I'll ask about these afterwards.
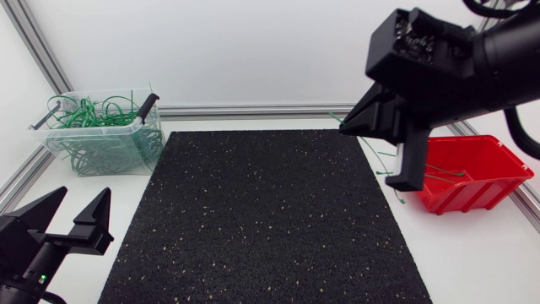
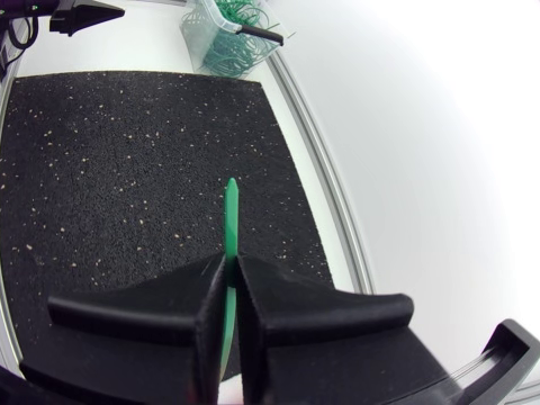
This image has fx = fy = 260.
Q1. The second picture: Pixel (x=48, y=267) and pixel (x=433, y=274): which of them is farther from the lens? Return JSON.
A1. {"estimate": "pixel (x=433, y=274)"}

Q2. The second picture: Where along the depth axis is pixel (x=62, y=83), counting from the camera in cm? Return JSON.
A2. {"estimate_cm": 31.3}

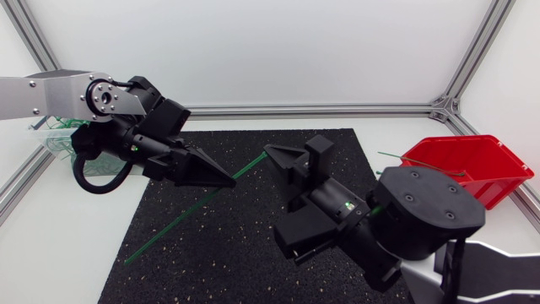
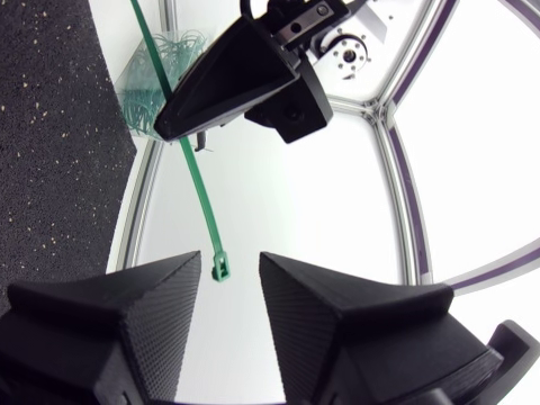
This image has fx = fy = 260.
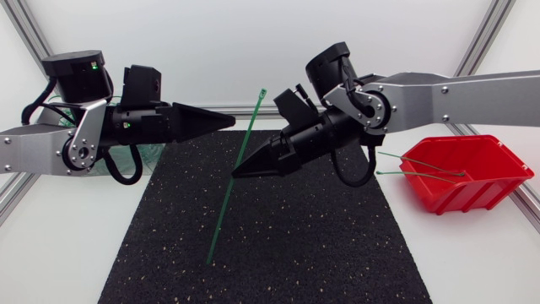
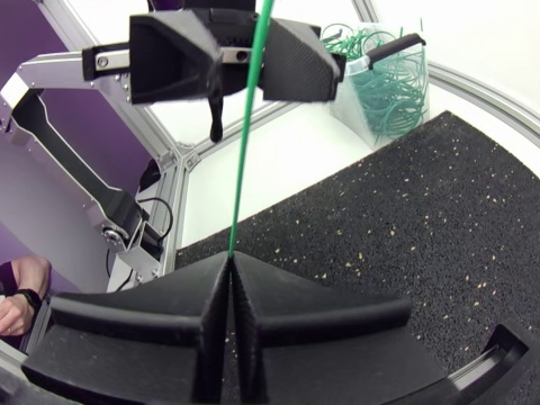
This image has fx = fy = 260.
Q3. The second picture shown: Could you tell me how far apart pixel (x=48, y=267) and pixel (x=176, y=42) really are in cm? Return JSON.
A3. {"estimate_cm": 57.6}

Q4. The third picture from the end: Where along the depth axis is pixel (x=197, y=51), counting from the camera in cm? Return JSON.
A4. {"estimate_cm": 42.0}

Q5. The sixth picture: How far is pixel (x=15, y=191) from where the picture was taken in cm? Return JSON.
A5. {"estimate_cm": 88.3}

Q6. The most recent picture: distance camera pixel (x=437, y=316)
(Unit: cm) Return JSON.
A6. {"estimate_cm": 20.1}

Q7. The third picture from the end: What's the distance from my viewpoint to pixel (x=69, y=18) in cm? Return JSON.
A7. {"estimate_cm": 17.5}

